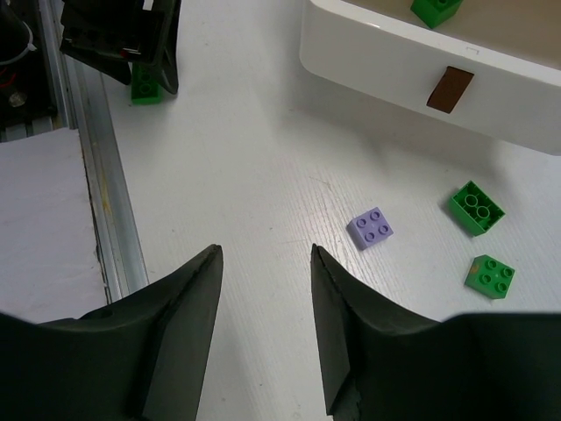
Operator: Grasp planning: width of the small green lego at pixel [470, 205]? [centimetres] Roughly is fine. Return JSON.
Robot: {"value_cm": 5}
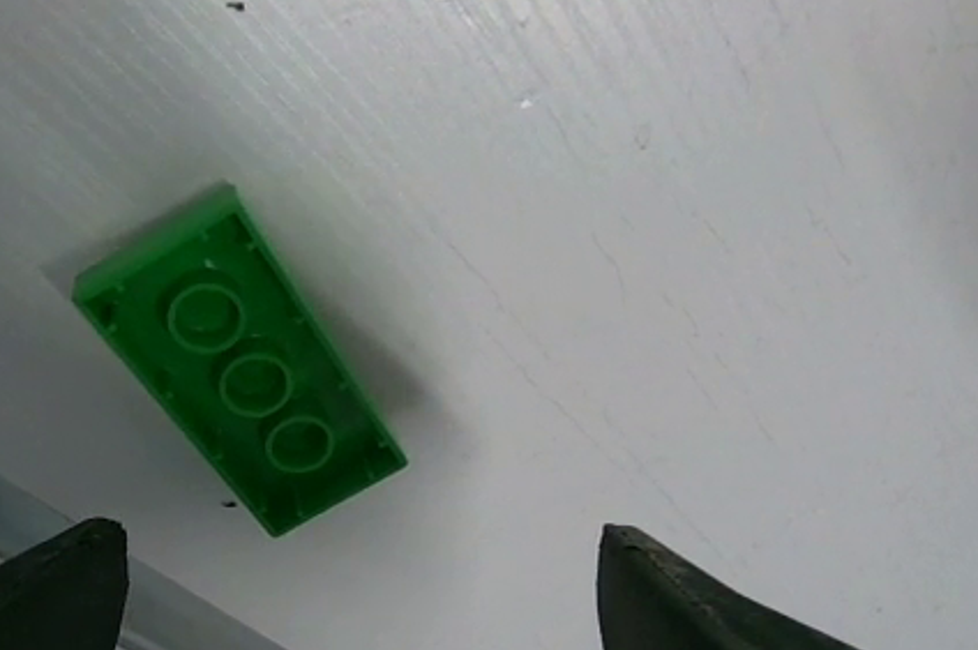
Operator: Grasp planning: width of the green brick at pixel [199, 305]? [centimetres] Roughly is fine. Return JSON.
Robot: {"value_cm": 3}
